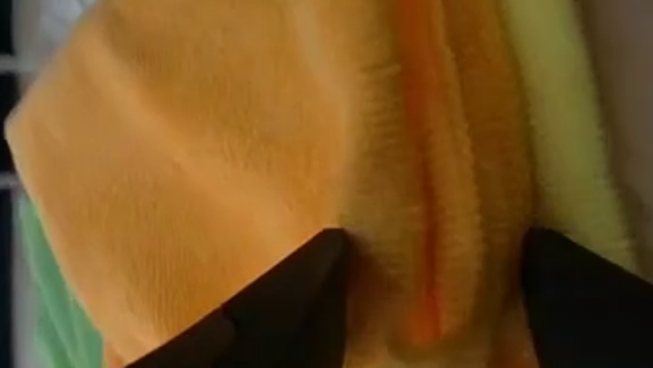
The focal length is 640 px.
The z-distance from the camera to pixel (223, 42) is sixteen centimetres.
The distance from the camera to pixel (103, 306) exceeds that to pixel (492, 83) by nine centimetres.
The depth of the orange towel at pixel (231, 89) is sixteen centimetres.
